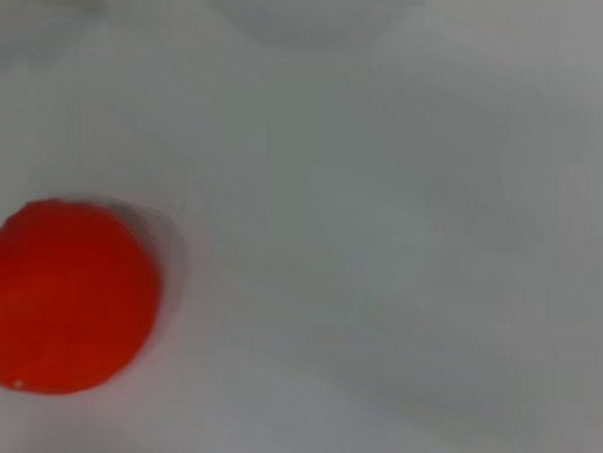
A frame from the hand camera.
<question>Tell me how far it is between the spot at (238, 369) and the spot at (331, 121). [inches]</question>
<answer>4.4 inches</answer>
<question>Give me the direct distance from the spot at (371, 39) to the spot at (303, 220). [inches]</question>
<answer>3.4 inches</answer>
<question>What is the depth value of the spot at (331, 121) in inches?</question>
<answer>12.8 inches</answer>
